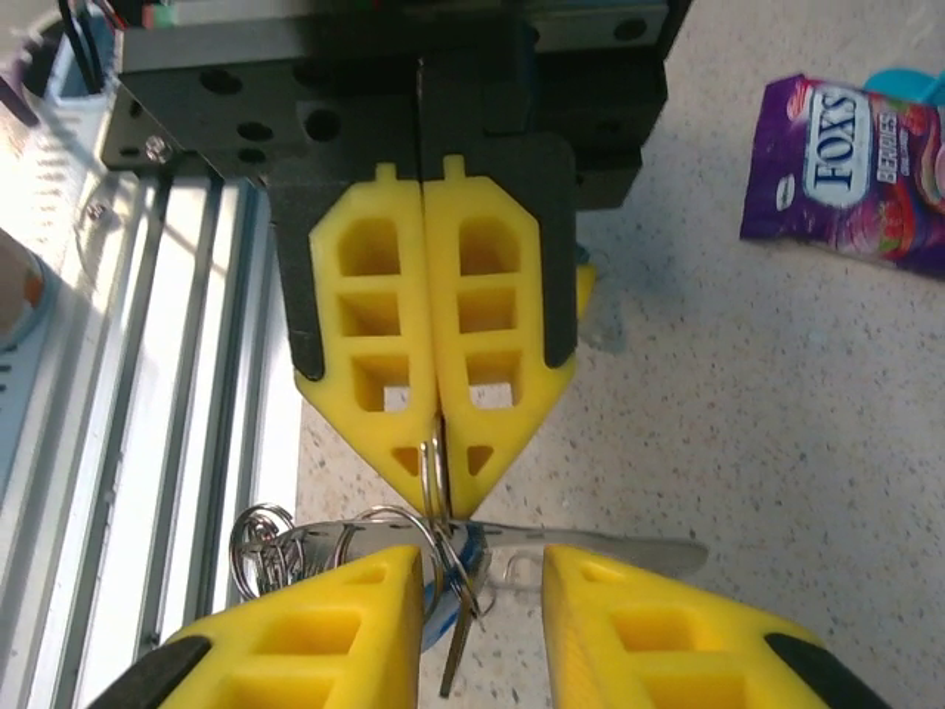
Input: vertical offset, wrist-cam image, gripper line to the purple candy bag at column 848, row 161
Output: Relative to where the jaws point in the wrist view, the purple candy bag is 0.028 m up.
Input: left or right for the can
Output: To reach the can, the hand has to go left.
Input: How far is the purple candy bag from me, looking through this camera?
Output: From the viewpoint of this photo, the purple candy bag is 0.338 m away.
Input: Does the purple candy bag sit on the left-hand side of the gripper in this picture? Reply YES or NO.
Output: NO
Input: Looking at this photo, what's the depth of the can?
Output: The can has a depth from the camera of 0.286 m.
